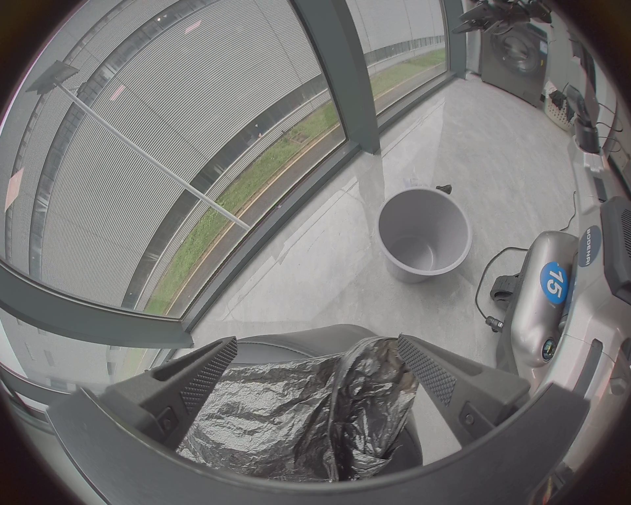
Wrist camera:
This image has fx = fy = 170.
Give me the range from the camera to the point at (306, 157).
A. 68 in
B. 29 in
C. 44 in
Answer: B. 29 in
Need to know if the point at (291, 117) is further from the camera than the point at (445, 220).
A. Yes
B. No
Answer: A. Yes
Which sits closer to the camera, the point at (366, 125) or the point at (214, 315), in this frame?
A. the point at (366, 125)
B. the point at (214, 315)
Answer: A. the point at (366, 125)
